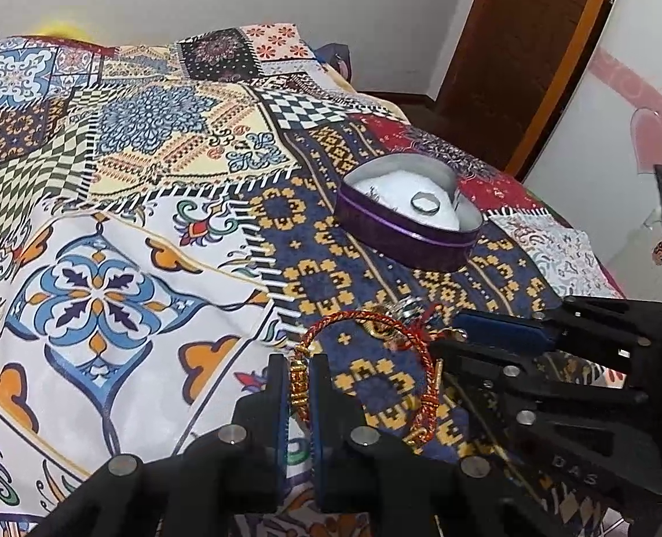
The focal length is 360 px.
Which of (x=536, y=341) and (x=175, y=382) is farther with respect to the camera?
(x=536, y=341)

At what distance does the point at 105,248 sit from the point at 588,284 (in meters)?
0.354

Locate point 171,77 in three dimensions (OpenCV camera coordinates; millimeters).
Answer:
(-262, -326, 493)

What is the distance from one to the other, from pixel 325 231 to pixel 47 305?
175mm

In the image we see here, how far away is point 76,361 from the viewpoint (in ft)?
0.357

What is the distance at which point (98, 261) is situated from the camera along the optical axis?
0.157 metres

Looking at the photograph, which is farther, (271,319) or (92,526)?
(271,319)

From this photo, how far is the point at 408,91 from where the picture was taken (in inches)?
78.42

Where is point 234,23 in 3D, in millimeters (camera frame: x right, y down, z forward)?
(-366, -996, 1151)

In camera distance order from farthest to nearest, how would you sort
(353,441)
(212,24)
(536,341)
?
(212,24) → (536,341) → (353,441)

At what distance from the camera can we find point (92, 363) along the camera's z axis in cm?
11.1

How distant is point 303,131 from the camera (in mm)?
327

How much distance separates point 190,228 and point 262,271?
0.203ft

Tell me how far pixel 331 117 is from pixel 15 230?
0.312 meters

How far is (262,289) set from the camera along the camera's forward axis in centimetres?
19.6

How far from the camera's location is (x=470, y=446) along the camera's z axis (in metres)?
0.147

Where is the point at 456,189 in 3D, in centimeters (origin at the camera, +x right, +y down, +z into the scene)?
(9.4, -5.9, 25.0)

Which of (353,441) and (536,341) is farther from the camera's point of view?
(536,341)

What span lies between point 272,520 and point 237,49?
751 millimetres

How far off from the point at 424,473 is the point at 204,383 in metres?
0.092

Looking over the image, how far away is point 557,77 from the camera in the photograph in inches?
33.75

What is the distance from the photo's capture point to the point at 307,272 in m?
0.212

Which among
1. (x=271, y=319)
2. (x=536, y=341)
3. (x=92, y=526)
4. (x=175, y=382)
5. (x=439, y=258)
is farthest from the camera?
(x=439, y=258)
